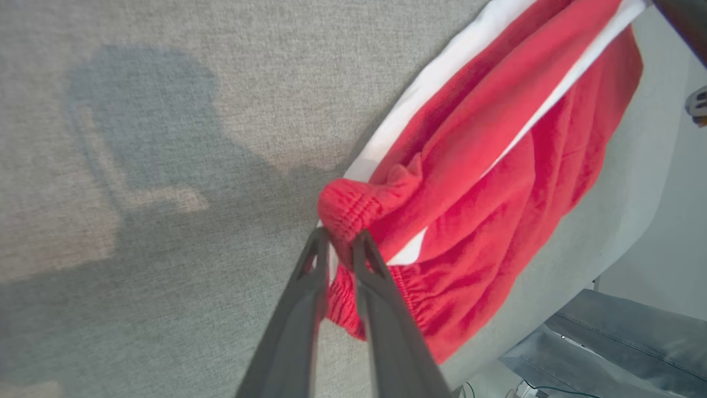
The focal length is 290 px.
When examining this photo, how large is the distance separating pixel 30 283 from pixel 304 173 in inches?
4.72

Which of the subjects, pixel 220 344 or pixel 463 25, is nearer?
pixel 220 344

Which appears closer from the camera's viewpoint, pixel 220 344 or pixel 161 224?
pixel 161 224

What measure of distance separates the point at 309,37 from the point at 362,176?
77mm

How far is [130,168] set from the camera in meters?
0.112

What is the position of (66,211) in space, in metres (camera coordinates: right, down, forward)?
(-0.111, 0.005, 0.104)

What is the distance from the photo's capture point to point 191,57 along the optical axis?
0.383 feet

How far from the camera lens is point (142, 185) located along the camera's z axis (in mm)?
115

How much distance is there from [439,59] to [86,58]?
172 mm

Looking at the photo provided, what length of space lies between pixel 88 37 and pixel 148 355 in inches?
5.40

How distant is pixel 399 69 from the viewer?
0.171 m

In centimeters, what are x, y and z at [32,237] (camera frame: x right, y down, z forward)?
(-12.1, 1.4, 10.0)

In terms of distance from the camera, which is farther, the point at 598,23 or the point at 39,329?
the point at 598,23

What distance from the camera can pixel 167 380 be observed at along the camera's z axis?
5.39 inches

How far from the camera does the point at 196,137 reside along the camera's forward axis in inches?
4.83

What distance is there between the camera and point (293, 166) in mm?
147

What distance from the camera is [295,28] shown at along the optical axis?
0.137m
